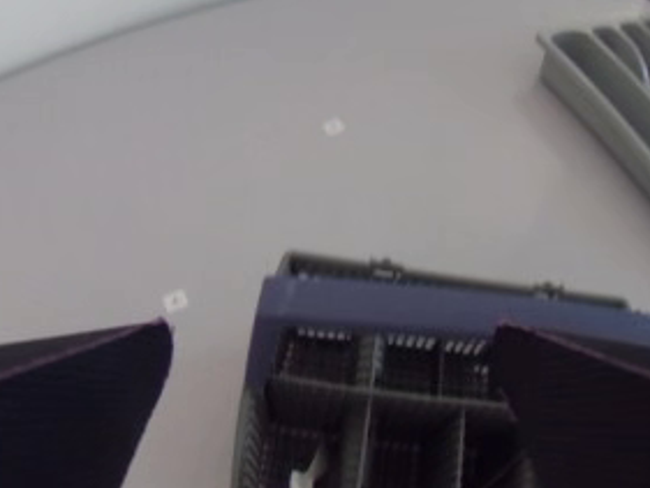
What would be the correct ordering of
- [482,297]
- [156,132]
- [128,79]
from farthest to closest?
[128,79], [156,132], [482,297]

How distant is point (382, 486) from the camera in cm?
33.7

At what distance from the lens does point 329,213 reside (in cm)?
46.0

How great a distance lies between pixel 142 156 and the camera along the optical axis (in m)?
0.48

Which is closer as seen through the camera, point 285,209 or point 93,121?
point 285,209

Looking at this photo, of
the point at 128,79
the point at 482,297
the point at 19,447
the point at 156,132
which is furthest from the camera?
the point at 128,79

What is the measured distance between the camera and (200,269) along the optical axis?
42.1 centimetres

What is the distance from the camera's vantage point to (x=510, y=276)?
43.6cm

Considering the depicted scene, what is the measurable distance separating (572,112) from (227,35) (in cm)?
42.5

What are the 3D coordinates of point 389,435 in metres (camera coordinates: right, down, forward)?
(0.042, 0.128, 0.332)

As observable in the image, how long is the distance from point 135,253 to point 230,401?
0.15 meters

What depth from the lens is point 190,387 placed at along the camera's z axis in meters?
0.37

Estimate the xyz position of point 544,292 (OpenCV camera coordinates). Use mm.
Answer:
(132, 31, 295)

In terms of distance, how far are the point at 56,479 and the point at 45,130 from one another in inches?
20.64

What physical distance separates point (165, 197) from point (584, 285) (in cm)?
38.7

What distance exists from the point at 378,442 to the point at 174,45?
1.605 ft

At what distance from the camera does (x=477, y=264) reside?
44.0 cm

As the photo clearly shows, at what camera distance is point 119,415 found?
0.277 feet

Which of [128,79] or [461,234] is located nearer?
[461,234]

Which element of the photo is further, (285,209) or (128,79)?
(128,79)

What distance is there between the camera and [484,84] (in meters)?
0.57

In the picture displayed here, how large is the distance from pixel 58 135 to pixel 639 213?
616mm

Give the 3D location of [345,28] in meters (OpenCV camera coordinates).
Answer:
(0.026, -0.266, 0.612)
